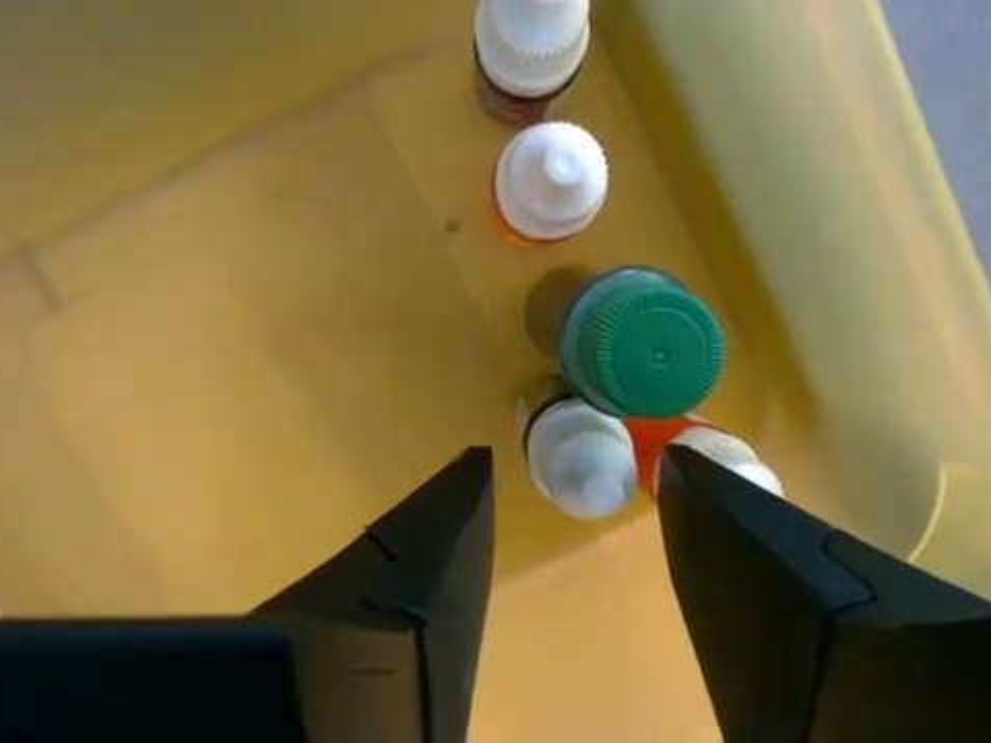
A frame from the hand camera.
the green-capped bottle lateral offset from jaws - 0.1 inches to the right
